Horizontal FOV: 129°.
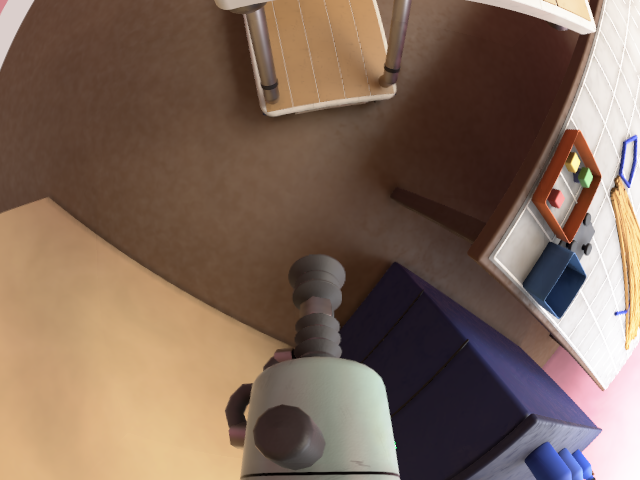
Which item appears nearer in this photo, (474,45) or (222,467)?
(222,467)

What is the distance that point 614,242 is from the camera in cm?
61.0

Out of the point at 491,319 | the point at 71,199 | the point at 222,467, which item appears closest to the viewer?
the point at 222,467

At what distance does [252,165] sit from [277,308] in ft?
2.204

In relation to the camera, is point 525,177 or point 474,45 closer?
point 525,177

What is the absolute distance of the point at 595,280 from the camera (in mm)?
642

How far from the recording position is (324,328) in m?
0.091

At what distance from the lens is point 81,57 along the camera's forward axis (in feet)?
2.674

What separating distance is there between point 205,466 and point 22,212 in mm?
1295

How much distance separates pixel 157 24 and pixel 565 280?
69.17 inches

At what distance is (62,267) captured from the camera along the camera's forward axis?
790 mm

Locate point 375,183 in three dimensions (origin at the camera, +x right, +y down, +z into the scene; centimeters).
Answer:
(23.9, -24.4, 119.6)

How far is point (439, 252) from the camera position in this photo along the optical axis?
4.401 ft

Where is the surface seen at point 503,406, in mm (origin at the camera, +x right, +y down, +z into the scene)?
(436, 395, 496)

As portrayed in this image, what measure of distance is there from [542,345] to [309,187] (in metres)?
2.305

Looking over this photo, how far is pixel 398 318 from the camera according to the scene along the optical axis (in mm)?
1055

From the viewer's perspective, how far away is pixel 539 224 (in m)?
0.526

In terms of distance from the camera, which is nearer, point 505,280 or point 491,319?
point 505,280

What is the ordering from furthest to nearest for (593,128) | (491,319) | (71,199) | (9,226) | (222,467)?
(491,319), (71,199), (9,226), (222,467), (593,128)

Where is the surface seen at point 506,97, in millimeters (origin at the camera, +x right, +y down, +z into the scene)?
(966, -738, 1124)

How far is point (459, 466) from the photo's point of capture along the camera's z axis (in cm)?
48.2

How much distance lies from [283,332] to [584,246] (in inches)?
51.92

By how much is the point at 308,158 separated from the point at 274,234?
353mm
